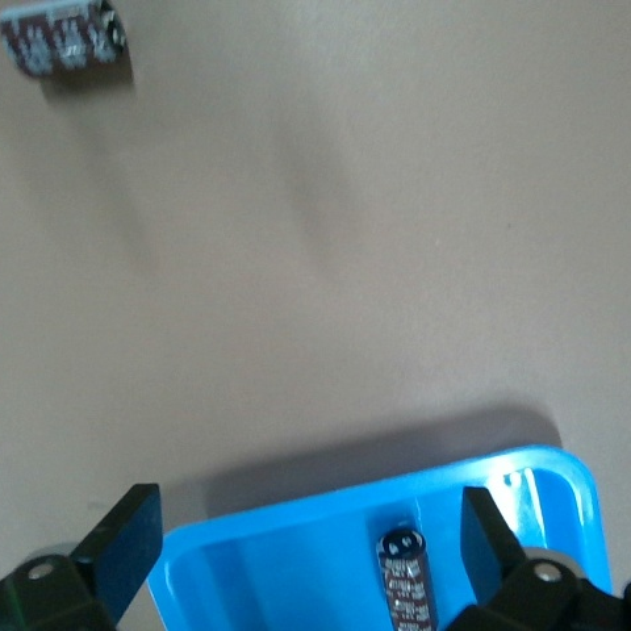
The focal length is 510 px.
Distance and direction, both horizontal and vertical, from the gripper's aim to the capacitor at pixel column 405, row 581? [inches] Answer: right: 1.8, then down: 4.0
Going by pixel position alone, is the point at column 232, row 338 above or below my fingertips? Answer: above
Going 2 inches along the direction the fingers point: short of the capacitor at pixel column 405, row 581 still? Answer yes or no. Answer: yes
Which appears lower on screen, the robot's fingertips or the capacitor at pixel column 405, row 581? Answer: the capacitor at pixel column 405, row 581
